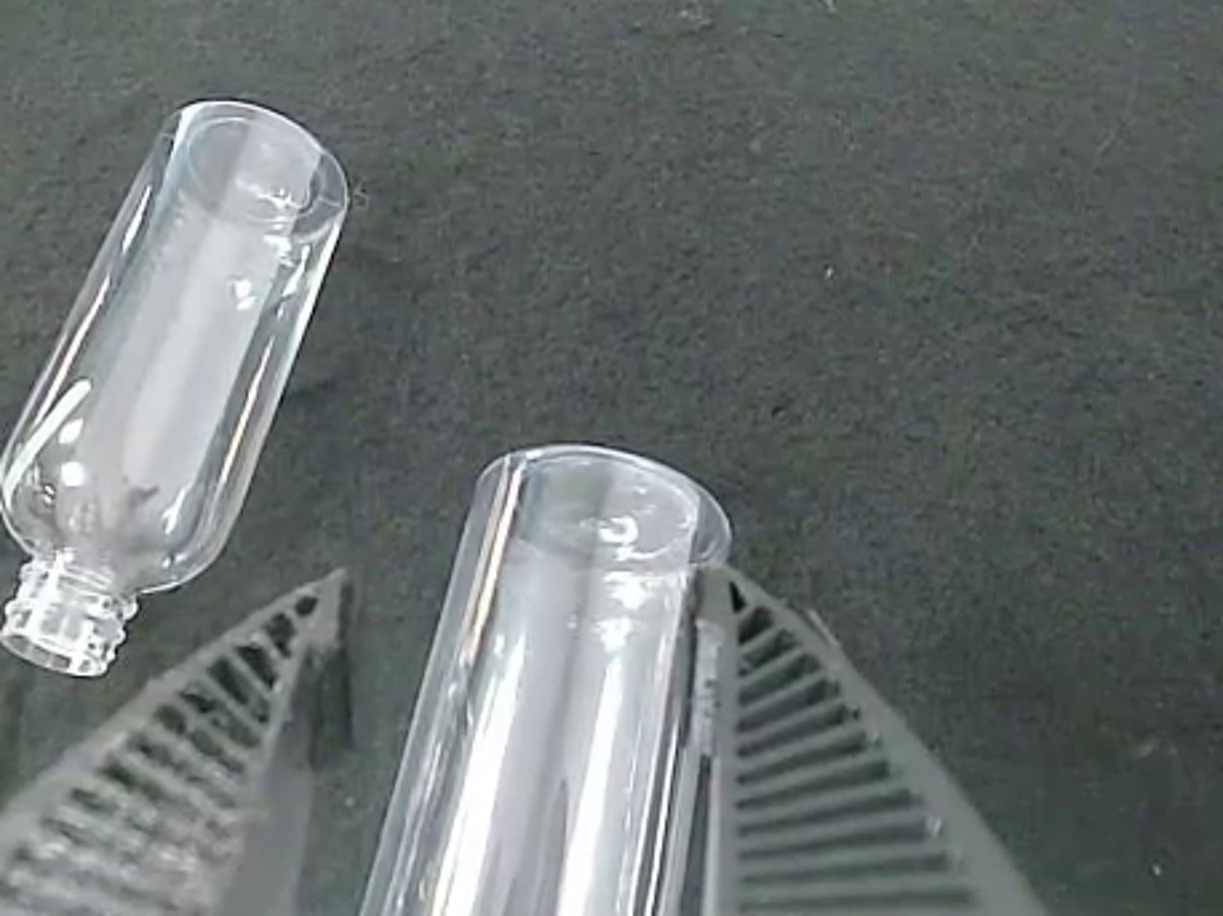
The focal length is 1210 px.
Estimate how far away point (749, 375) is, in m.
0.222
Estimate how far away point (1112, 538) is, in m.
0.197
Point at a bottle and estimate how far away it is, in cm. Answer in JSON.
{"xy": [180, 343], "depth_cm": 21.2}
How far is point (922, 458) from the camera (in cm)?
20.9
